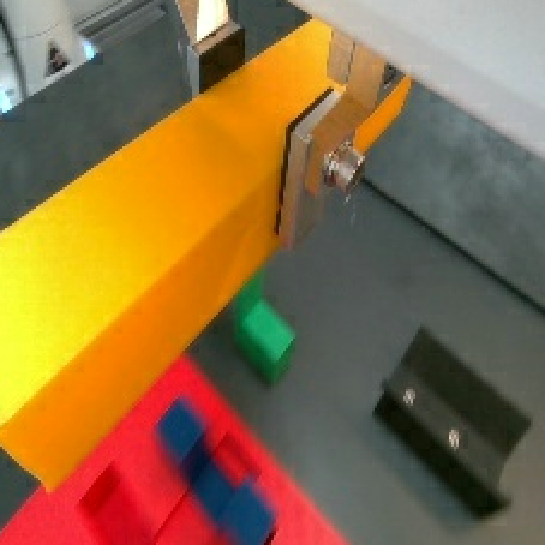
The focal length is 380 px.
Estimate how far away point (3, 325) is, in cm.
9.4
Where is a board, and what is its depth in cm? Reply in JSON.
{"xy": [138, 466], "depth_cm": 32.7}
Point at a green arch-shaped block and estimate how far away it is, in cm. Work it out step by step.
Position in the image: (265, 334)
Opposite edges: (235, 343), (282, 318)
Size in the image = sqrt((282 - 235)^2 + (343 - 318)^2) = 53 px
Real size ≈ 6.1 cm
Depth = focal length * real size / size in the image = 380 * 6.1 / 53 = 43.7 cm
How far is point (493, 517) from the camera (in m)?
0.359
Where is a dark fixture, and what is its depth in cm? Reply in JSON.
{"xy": [452, 421], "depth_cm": 39.5}
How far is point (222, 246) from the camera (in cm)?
12.3
